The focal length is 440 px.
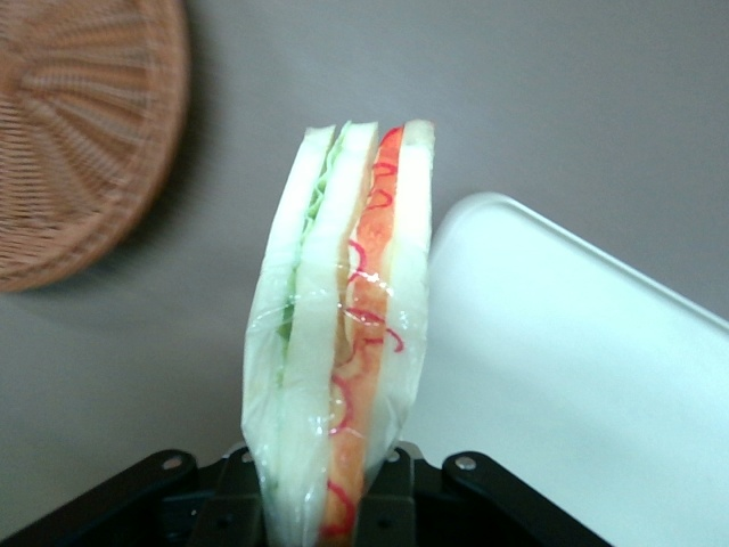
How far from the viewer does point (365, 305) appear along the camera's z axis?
0.12 m

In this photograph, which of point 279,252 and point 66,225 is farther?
point 66,225

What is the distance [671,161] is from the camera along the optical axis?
0.30 m

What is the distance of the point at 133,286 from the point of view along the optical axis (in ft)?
1.10

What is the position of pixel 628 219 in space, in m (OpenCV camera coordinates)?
(0.184, -0.042, 0.310)

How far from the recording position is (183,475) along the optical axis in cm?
10.9

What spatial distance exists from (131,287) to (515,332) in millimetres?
292

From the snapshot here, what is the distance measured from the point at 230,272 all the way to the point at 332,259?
0.747ft

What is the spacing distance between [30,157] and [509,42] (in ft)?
1.13

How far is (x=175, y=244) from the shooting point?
1.081 feet

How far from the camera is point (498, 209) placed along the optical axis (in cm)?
31.2

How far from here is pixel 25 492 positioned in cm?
37.3

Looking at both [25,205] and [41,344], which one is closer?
[25,205]

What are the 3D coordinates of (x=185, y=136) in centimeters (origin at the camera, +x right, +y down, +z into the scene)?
(-13.1, -10.3, 31.5)

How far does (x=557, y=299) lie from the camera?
1.053ft

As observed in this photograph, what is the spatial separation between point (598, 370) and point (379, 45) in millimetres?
282

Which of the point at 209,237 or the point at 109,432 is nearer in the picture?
the point at 209,237

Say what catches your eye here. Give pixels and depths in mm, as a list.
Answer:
- sandwich (342, 342): 114 mm
